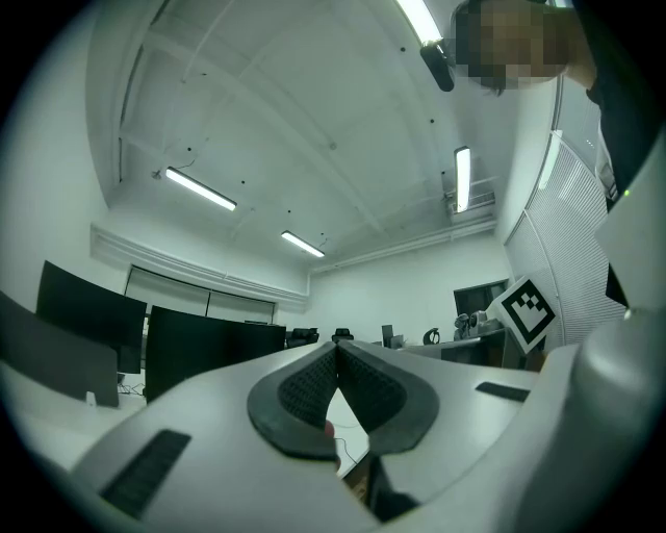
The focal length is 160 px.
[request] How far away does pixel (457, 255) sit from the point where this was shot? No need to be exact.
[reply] 2.9 m
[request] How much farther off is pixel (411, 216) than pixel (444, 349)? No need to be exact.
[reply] 3.2 m
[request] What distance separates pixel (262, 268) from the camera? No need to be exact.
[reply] 3.8 m
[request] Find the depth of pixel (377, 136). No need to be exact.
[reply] 1.9 m
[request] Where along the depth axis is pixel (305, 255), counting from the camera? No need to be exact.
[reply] 4.8 m
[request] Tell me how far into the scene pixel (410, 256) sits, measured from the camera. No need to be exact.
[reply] 3.5 m
